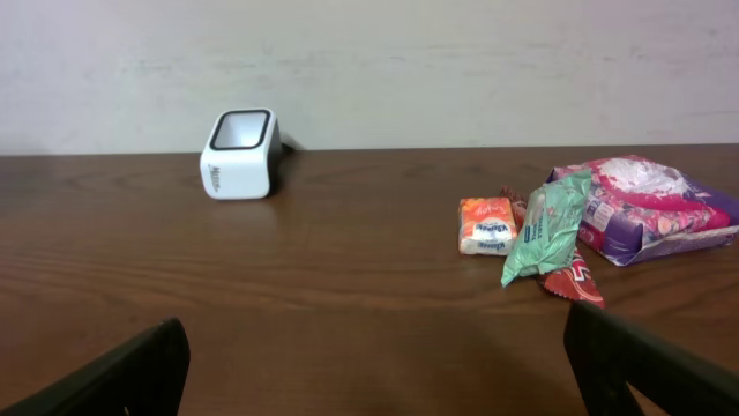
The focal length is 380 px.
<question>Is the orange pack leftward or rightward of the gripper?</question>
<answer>Right</answer>
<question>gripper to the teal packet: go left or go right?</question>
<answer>Right</answer>
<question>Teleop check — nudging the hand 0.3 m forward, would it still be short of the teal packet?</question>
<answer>No</answer>
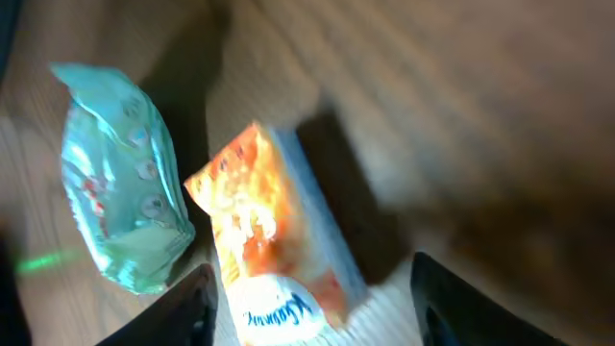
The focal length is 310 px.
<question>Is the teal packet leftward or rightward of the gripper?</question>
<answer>Left</answer>
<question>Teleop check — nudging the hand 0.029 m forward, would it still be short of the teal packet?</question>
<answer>Yes</answer>
